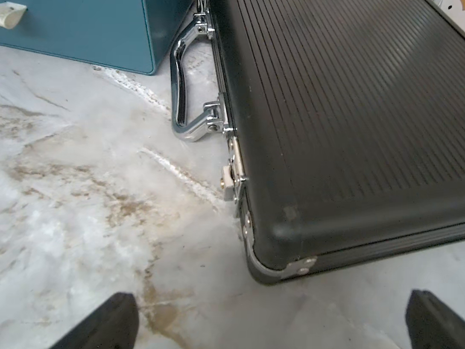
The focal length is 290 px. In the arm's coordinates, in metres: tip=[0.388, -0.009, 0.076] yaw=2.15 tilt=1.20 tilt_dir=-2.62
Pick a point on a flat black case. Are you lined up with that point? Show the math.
Flat black case: pixel (381, 87)
Spot straight below the gripper: (257, 341)
Offset right in the picture ≈ 0.063 m
Offset up in the picture ≈ 0.112 m
Picture right, in the arm's axes = (cos(yaw), sin(yaw)) = (cos(2.15), sin(2.15)) = (-0.547, 0.837)
Picture up, in the arm's axes = (-sin(yaw), cos(yaw)) = (-0.837, -0.547)
Move = offset right * picture right + offset up * picture up = 0.063 * (-0.547, 0.837) + 0.112 * (-0.837, -0.547) = (-0.128, -0.009) m
Target = tip + move = (0.388, -0.009) + (-0.128, -0.009) = (0.260, -0.018) m
Distance to move = sqrt((-0.128)^2 + (-0.009)^2) = 0.128 m
Lined up (within 0.02 m)? 0.128 >= 0.02, so no
